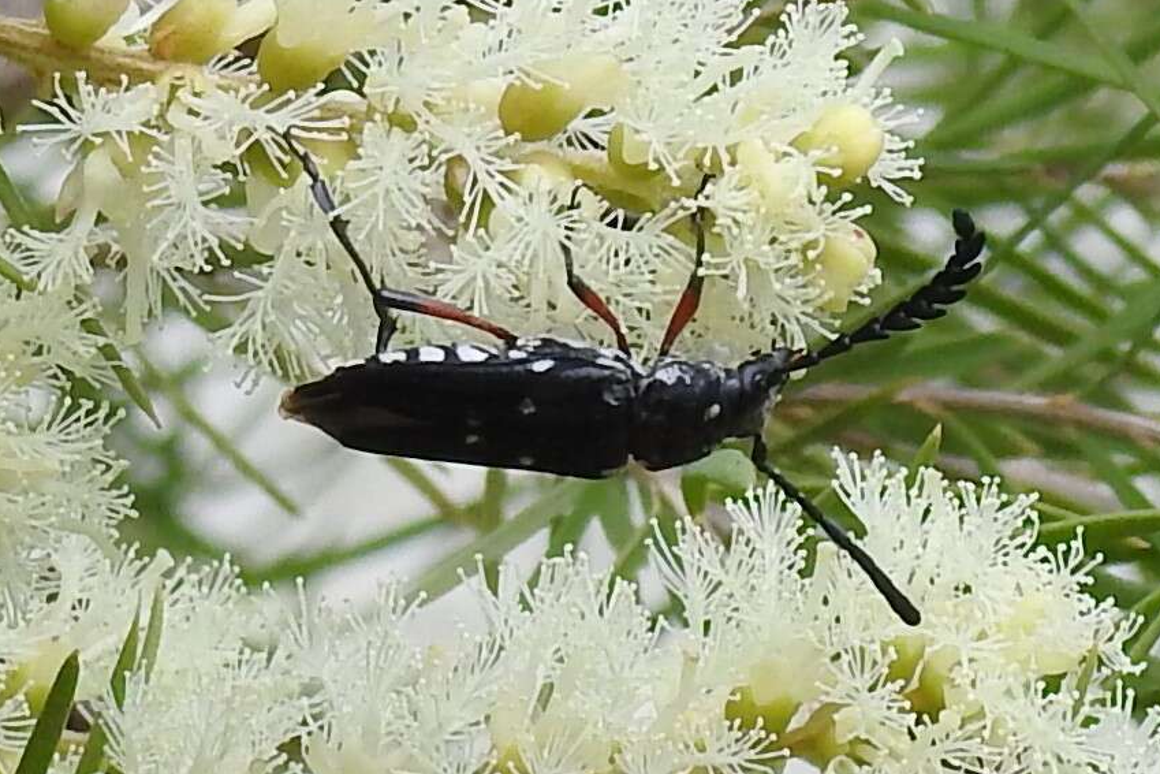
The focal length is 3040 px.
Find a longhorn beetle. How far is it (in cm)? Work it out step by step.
Location: (580, 387)
Opposite edges: (287, 393), (937, 316)
Size in the image = √((937 - 287)² + (393 - 316)²) = 655 px
Physical size ≈ 2.2 cm
Distance from the camera = focal length × physical size / size in the image = 3040 × 2.2 / 655 = 10.2 cm
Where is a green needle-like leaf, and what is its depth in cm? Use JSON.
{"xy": [1149, 521], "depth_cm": 10.2}
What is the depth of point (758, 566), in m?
0.100
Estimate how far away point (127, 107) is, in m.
0.090
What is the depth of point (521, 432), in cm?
10.2
